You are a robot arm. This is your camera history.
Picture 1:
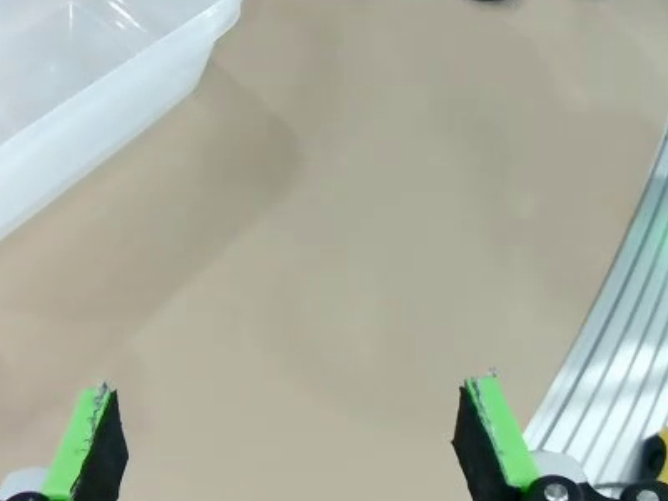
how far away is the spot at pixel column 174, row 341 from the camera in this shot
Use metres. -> 0.387
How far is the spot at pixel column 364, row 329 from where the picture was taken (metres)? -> 0.434
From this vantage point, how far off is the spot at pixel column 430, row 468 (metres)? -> 0.405
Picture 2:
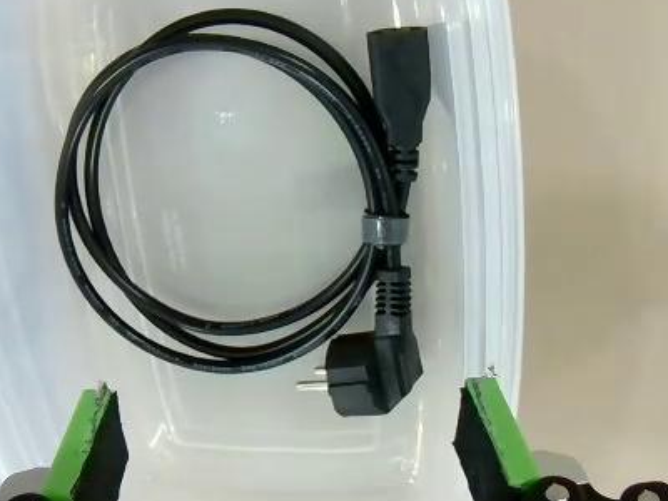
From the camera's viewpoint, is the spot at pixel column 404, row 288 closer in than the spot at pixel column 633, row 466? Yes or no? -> yes
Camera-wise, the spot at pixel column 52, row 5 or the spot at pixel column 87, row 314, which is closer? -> spot at pixel column 52, row 5
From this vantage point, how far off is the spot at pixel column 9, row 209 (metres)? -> 0.245
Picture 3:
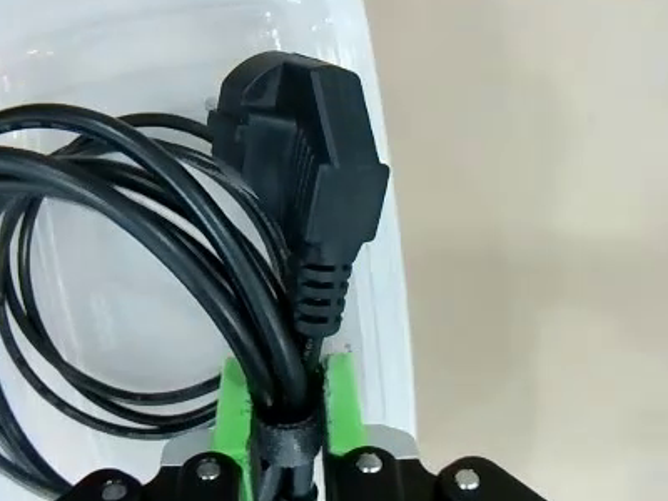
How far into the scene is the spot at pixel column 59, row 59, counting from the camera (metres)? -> 0.264
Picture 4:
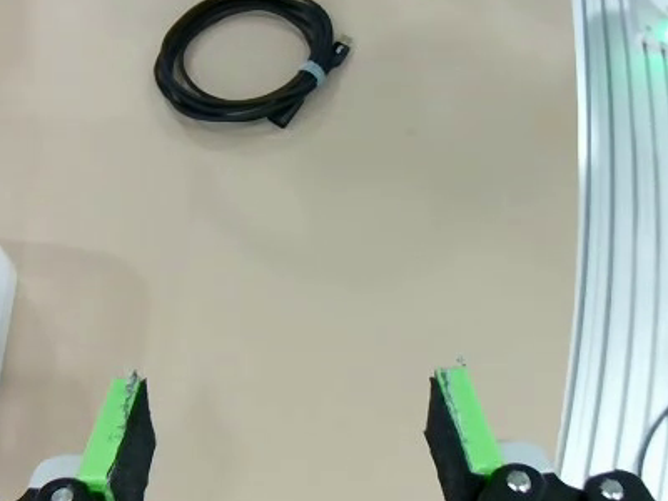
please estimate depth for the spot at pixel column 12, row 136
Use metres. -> 0.463
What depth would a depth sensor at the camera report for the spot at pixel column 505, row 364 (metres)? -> 0.408
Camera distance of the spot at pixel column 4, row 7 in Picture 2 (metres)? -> 0.225
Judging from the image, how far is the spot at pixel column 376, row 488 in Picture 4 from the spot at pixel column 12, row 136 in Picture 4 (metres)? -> 0.406
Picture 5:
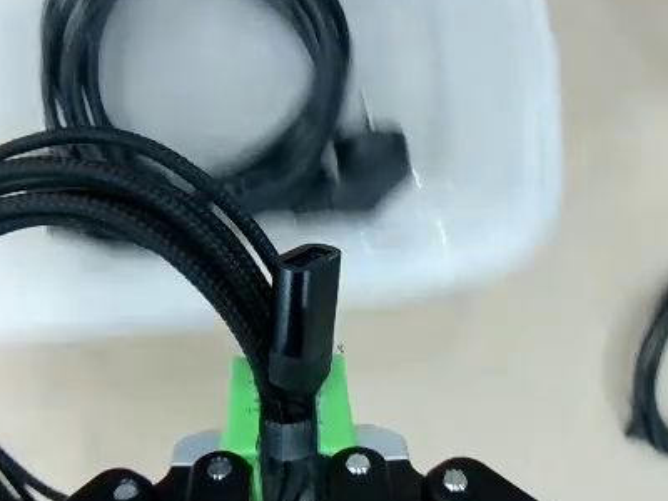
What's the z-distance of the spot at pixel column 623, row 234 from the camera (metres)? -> 0.364
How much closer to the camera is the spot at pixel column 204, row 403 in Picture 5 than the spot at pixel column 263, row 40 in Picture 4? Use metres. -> 0.147
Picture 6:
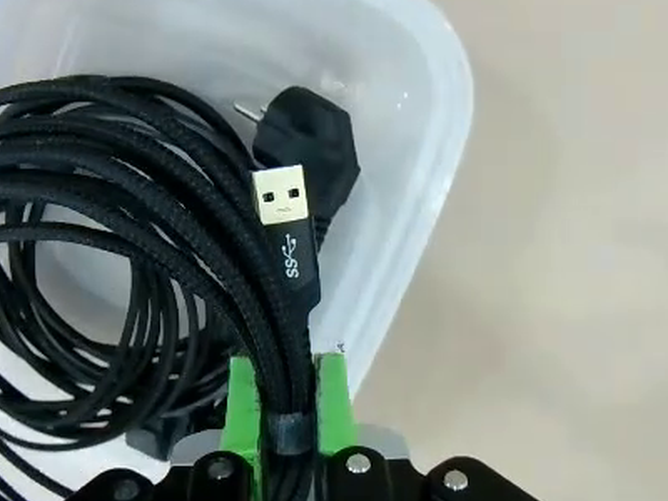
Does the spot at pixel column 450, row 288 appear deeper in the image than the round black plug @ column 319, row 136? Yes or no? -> yes
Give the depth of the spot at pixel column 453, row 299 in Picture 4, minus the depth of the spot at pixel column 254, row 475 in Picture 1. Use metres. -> 0.057
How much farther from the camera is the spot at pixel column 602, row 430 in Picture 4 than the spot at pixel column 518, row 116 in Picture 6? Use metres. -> 0.252
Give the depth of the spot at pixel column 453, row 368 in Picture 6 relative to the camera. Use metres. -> 0.329
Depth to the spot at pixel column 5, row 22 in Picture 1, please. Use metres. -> 0.434
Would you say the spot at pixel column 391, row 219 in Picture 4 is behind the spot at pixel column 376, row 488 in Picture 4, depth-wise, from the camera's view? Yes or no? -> yes
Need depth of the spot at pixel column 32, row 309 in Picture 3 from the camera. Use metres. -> 0.279
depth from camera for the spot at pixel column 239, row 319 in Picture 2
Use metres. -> 0.294
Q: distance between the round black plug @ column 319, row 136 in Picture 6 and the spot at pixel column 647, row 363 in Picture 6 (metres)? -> 0.251
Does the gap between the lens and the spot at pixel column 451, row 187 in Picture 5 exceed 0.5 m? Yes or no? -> no
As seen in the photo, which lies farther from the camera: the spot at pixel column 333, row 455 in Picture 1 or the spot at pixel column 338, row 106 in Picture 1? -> spot at pixel column 338, row 106 in Picture 1
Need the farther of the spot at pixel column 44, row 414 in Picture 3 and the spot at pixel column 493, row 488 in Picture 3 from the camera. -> spot at pixel column 44, row 414 in Picture 3
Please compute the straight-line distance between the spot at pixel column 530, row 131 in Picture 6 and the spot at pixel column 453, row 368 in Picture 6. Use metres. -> 0.135
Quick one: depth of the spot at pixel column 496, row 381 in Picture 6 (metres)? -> 0.333
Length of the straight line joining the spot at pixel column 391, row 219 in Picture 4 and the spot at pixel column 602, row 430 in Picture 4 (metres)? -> 0.309
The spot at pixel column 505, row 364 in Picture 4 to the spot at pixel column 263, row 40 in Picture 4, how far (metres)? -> 0.333
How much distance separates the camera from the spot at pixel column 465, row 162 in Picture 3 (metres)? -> 0.296
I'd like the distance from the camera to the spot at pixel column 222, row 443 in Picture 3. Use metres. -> 0.112
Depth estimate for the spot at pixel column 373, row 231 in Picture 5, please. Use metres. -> 0.333
